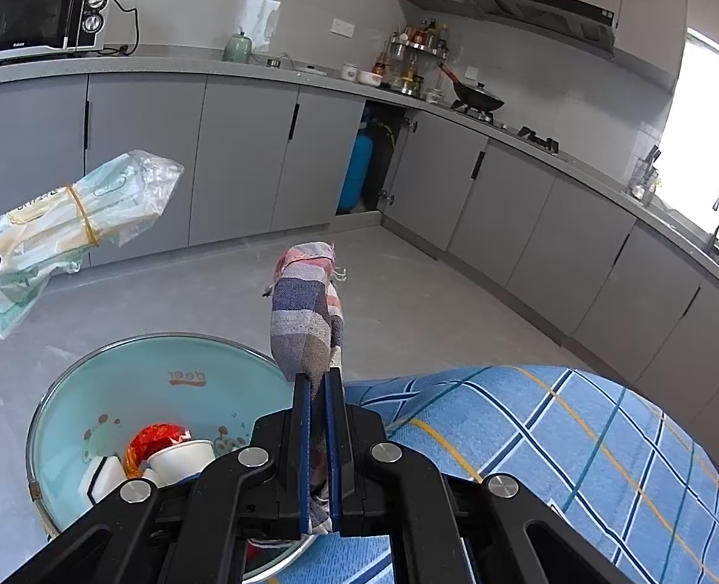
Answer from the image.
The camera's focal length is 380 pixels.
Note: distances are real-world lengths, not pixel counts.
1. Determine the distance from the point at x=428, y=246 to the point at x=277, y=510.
212.4 cm.
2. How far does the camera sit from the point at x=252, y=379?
32.3 cm.
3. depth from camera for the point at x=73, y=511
18.2 cm.
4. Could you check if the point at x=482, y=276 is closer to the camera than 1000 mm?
No.
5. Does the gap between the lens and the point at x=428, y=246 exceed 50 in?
Yes.
